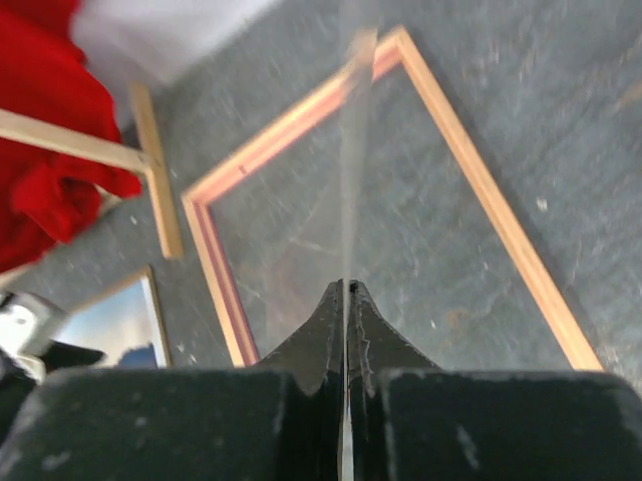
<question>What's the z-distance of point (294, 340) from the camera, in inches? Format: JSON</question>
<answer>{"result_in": 3.7}</answer>
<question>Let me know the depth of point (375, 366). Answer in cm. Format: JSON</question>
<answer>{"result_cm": 7.7}</answer>
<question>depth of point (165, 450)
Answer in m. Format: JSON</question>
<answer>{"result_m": 0.031}</answer>
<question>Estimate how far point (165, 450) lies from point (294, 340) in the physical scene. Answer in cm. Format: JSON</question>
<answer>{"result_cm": 6.4}</answer>
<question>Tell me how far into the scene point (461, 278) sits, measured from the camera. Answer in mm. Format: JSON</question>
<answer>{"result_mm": 390}</answer>
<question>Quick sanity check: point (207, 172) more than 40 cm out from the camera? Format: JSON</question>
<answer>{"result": true}</answer>
